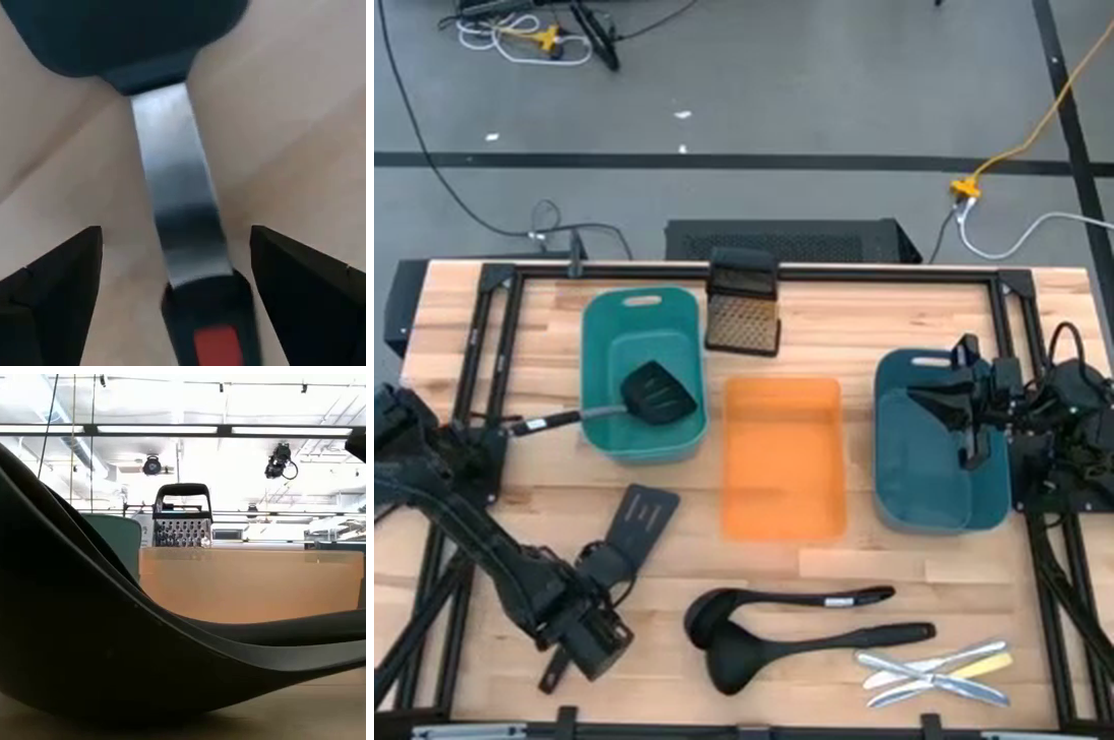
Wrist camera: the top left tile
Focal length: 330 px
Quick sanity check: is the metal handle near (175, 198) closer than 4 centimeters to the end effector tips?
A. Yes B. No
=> A
